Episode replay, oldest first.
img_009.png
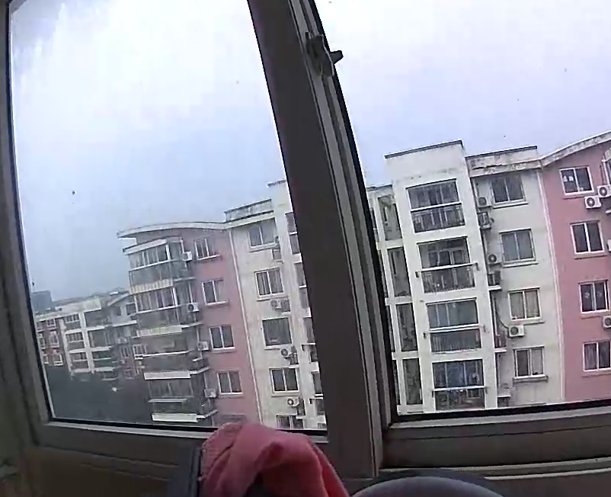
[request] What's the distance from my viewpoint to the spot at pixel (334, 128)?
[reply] 58.3 cm.
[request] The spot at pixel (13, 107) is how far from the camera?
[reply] 82.9 cm.
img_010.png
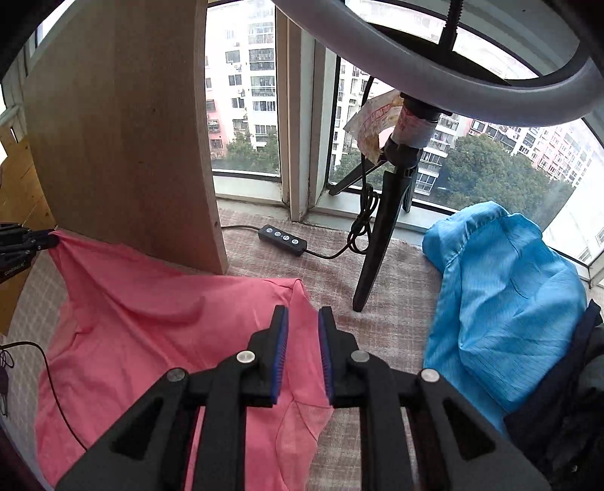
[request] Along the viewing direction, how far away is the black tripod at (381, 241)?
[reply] 18.3 cm.
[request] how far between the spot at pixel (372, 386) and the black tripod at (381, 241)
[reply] 13.5 cm.
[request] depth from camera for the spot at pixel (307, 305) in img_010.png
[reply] 23.3 cm.
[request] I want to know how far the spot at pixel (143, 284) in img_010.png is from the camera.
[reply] 24.9 cm.
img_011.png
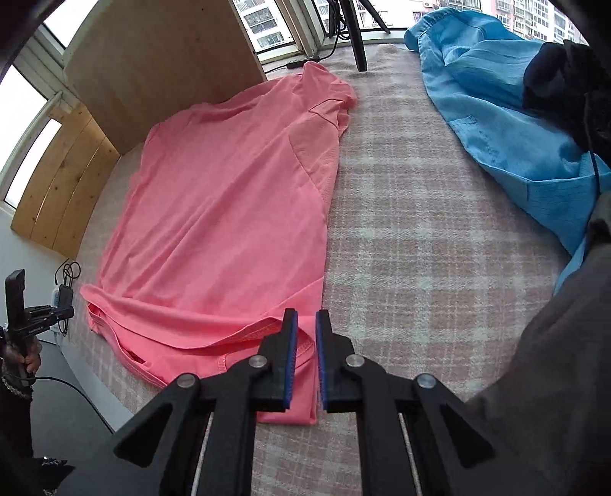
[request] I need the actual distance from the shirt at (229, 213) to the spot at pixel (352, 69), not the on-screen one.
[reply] 30.2 cm.
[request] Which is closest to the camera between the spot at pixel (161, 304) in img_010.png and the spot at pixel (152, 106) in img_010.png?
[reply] The spot at pixel (152, 106) in img_010.png.
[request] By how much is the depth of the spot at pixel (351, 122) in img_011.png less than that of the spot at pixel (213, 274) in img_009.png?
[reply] 40.0 cm.
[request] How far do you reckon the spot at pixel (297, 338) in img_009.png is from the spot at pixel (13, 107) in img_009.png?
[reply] 77.0 cm.
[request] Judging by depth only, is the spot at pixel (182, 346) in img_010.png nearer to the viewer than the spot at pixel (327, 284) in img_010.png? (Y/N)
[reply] Y.
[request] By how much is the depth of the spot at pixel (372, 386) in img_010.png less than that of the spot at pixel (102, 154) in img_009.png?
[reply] 65.8 cm.
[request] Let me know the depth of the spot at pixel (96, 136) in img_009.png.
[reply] 72.8 cm.
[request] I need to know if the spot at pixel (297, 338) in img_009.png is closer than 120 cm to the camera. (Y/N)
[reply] Y.
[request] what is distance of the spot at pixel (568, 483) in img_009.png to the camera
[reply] 42.4 cm.
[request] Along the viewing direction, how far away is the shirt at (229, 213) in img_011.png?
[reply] 23.8 cm.
